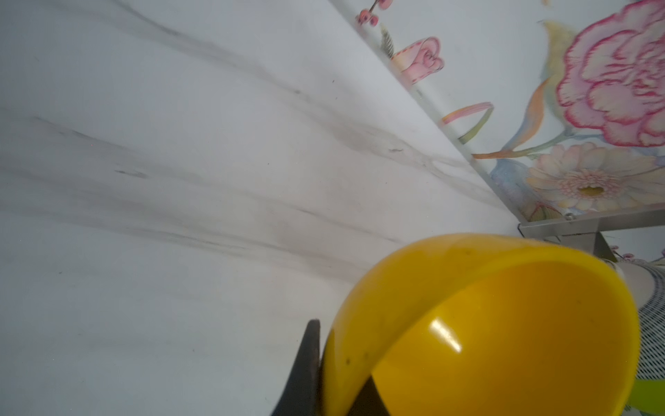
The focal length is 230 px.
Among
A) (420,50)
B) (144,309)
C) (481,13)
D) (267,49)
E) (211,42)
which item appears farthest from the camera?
(420,50)

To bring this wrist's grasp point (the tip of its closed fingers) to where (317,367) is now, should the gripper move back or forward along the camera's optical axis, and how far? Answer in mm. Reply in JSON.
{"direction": "back", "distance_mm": 21}

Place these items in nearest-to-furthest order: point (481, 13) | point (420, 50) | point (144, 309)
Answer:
point (144, 309), point (481, 13), point (420, 50)

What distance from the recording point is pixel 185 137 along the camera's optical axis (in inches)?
6.45

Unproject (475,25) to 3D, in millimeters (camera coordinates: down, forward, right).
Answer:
(-182, 257, 162)

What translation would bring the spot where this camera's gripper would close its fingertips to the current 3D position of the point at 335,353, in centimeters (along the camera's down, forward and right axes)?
(-1.3, -3.1, 0.3)

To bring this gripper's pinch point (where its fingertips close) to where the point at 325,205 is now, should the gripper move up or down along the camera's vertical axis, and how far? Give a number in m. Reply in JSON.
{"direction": "up", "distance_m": 0.049}

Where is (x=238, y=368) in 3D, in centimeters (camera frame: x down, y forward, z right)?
(9.8, 14.7, -5.7)

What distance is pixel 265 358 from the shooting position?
0.508ft

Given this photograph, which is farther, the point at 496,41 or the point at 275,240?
the point at 496,41

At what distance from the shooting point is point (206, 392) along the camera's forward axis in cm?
13.7

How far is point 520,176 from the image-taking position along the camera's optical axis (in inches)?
13.64

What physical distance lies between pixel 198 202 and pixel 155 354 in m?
0.09

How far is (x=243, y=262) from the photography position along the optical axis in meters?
0.16

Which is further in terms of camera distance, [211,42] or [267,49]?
[267,49]

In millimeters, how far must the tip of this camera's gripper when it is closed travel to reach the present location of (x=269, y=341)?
84

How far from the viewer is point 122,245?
13.6 cm

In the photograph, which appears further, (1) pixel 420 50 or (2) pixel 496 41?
(1) pixel 420 50

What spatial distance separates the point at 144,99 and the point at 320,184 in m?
0.14

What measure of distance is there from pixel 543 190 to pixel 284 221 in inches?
15.30

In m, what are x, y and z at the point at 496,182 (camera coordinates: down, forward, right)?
(-0.030, 0.371, 0.267)

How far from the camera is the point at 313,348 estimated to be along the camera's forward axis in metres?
0.08

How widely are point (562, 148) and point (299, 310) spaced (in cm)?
37.0

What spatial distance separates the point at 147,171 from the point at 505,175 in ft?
1.44

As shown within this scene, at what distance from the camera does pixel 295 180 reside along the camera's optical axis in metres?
0.19

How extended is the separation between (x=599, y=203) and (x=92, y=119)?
55.1cm

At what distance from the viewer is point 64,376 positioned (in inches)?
4.52
